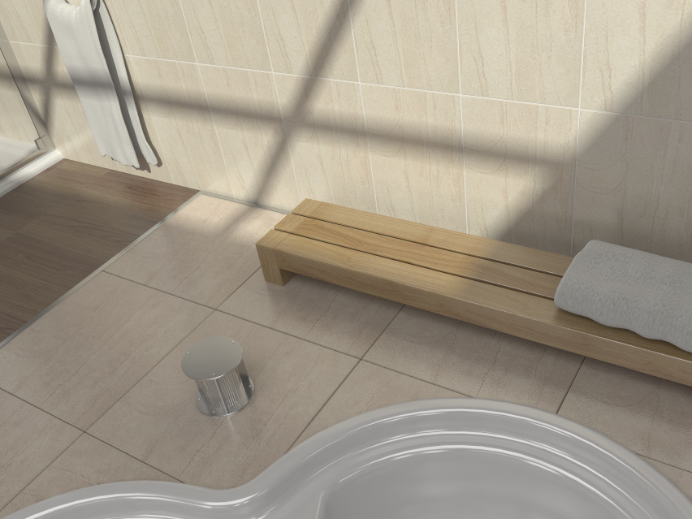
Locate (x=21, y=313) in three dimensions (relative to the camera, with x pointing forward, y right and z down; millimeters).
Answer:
(2211, -994, 165)

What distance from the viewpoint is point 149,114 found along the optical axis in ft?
8.44

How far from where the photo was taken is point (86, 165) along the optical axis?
2981 mm

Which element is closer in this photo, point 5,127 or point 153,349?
point 153,349

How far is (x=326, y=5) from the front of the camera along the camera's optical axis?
1903 millimetres

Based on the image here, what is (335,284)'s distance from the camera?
2.10 metres

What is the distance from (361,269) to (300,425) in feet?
1.48

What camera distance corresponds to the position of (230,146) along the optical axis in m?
2.44

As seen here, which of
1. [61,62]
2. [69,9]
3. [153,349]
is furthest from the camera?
[61,62]

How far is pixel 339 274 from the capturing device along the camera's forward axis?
196 cm

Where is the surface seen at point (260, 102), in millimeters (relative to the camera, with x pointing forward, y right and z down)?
(2240, -264, -483)

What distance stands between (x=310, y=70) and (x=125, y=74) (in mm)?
782

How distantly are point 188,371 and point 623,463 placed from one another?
98 centimetres

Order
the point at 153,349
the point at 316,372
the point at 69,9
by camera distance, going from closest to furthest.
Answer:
the point at 316,372 → the point at 153,349 → the point at 69,9

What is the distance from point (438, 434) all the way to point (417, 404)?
86 millimetres

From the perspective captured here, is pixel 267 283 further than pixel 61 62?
No

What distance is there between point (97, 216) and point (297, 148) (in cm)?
86

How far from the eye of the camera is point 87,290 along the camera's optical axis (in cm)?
226

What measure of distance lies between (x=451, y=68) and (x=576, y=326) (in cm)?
70

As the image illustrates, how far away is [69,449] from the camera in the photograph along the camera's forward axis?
173 cm

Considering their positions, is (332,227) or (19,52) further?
(19,52)

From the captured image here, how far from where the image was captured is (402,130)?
2.00 metres

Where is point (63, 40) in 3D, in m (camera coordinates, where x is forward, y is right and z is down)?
(2.48, -0.96, -0.75)
